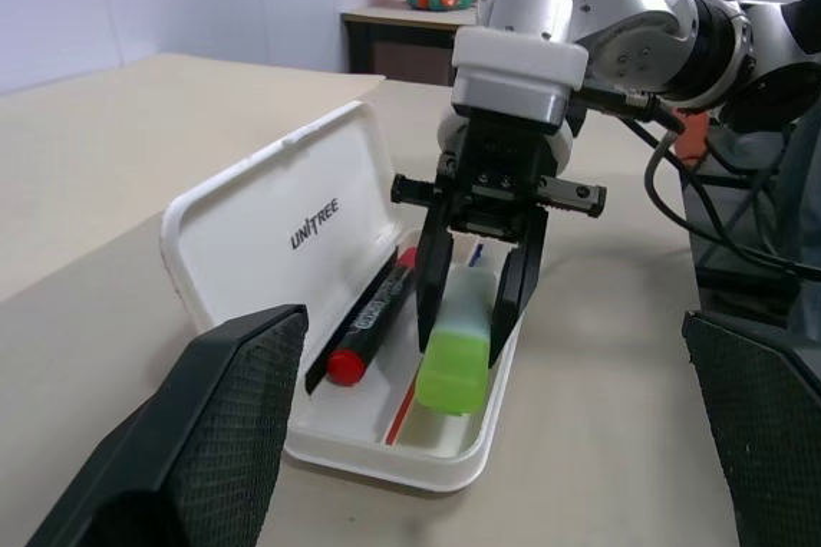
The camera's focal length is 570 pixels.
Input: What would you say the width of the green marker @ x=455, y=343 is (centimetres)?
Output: 2.5 cm
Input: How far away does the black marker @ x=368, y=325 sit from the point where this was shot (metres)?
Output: 0.252 m
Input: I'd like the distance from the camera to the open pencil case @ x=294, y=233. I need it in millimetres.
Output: 238 mm
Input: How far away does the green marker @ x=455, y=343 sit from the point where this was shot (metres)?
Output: 0.229 m
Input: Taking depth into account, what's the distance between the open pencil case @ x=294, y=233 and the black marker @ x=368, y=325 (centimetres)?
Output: 5.1 cm
